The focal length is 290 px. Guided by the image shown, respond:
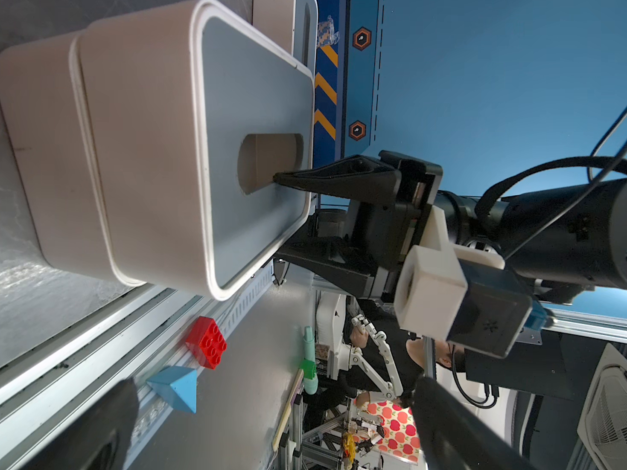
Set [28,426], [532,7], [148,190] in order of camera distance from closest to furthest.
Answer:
[148,190] → [28,426] → [532,7]

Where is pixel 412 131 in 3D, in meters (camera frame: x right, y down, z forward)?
(0.237, -0.238, 0.739)

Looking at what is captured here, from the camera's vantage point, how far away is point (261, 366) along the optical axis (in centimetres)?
52.5

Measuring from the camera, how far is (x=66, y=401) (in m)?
0.178

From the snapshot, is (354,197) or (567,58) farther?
(567,58)

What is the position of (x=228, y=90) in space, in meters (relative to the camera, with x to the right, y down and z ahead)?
(-0.038, -0.059, 0.121)

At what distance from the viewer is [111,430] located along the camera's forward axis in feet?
0.233

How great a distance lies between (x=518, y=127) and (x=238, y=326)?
2.322 ft

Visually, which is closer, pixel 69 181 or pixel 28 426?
pixel 69 181

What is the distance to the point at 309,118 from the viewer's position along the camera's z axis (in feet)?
0.802

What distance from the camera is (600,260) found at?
6.82 inches

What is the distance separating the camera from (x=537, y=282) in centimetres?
26.7

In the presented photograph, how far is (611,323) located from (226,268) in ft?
2.970

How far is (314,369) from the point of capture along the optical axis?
2.712 feet

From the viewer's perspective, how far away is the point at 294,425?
77.0cm

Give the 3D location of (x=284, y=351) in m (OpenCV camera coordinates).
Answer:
(-0.070, 0.251, 0.660)

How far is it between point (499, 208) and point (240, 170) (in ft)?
0.626

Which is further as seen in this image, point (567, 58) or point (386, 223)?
point (567, 58)

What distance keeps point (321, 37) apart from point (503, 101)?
41.9cm

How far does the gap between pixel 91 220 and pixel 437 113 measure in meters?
0.754

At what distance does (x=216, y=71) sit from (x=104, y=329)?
0.199 m

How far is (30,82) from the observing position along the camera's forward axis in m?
0.118

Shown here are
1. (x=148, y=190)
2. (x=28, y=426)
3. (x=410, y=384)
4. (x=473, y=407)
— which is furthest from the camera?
(x=410, y=384)
